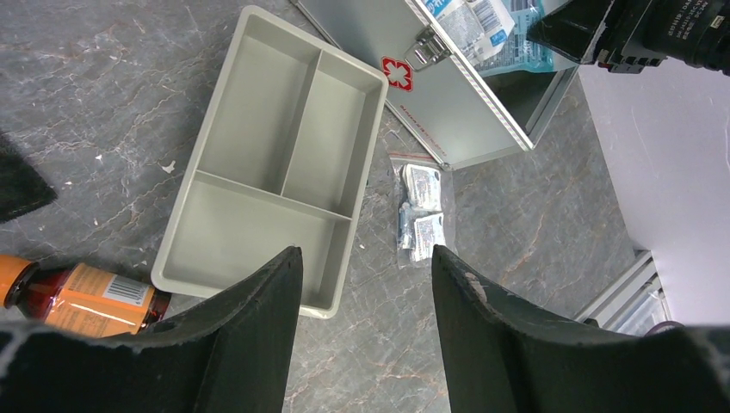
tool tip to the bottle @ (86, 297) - 19.2 centimetres
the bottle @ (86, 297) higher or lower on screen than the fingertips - lower
